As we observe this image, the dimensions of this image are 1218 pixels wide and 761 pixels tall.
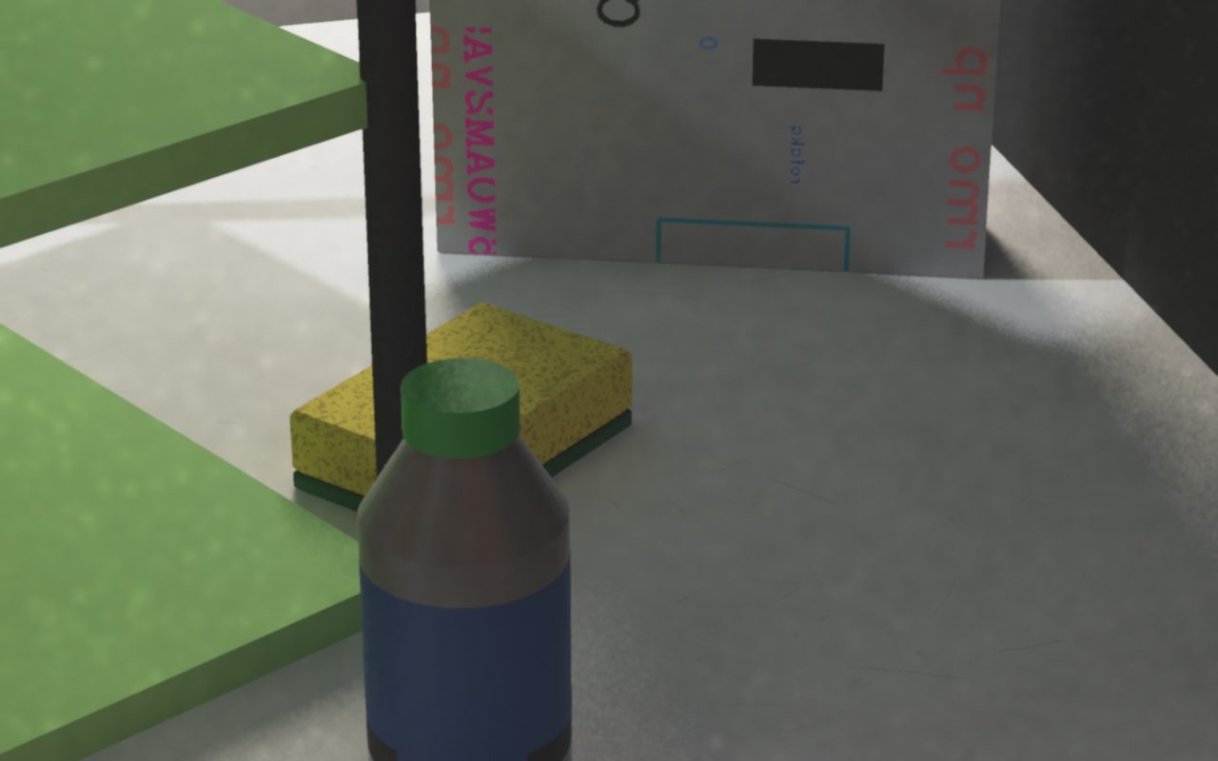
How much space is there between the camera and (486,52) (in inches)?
42.04

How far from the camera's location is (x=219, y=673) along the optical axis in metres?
0.841

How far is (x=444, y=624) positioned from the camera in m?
0.751

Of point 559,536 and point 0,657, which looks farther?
point 0,657

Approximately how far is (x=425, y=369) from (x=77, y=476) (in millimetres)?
212

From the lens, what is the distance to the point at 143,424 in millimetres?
960

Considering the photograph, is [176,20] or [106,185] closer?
[106,185]

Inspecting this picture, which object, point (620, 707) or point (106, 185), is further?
point (620, 707)

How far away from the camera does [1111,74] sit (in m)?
1.074

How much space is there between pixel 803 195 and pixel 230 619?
31.8 centimetres

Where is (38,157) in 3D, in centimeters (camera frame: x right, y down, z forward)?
(-14.5, -5.7, 75.6)

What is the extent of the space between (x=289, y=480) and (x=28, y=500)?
8.6 centimetres

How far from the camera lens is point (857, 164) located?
3.514ft

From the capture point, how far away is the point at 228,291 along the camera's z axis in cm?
107.8

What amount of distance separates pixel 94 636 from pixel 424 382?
0.156 meters

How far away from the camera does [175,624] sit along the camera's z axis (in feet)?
2.799

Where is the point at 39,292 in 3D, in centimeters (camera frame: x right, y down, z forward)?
(-20.6, -3.2, 107.8)
